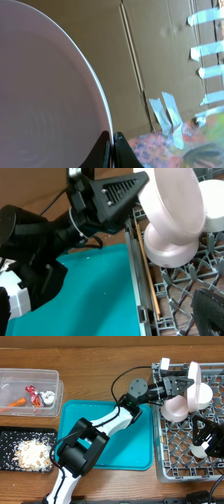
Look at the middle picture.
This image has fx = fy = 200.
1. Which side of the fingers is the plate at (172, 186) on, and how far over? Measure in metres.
Right by 0.105m
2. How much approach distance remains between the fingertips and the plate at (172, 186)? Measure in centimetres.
22.0cm
